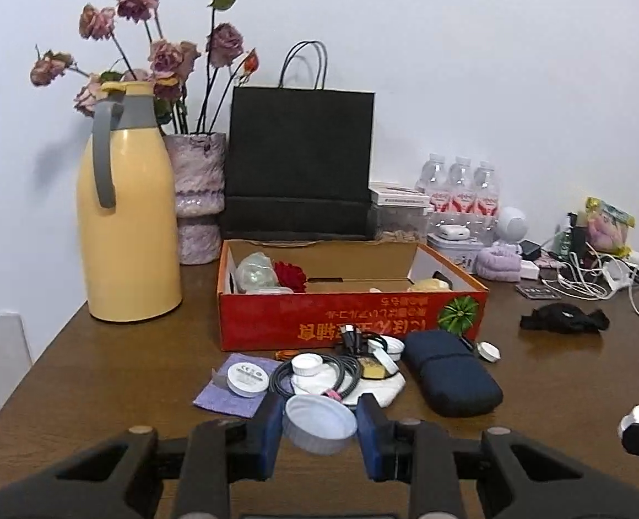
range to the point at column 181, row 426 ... 0.31 meters
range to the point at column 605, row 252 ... 0.87 meters
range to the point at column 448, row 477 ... 0.07 meters
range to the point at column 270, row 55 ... 0.71 meters
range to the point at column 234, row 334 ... 0.43 meters
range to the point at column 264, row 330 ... 0.43 meters
